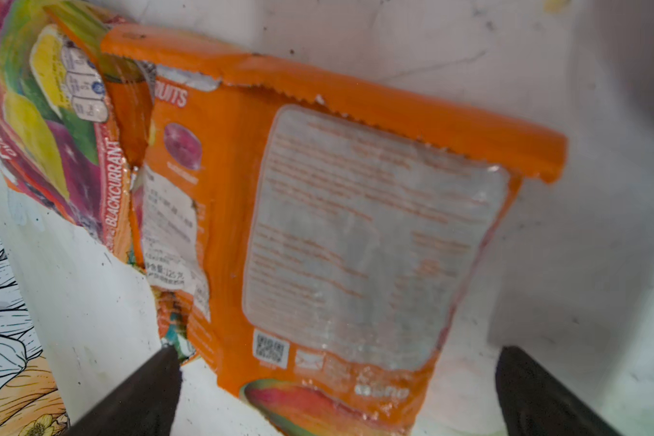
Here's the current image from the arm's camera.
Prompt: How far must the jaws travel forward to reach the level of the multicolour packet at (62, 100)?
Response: approx. 6.0 cm

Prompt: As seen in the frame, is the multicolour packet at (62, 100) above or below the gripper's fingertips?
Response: above

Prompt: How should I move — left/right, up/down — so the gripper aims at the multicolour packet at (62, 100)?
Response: left by 10.1 cm; up by 5.9 cm

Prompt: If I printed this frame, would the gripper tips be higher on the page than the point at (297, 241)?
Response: no

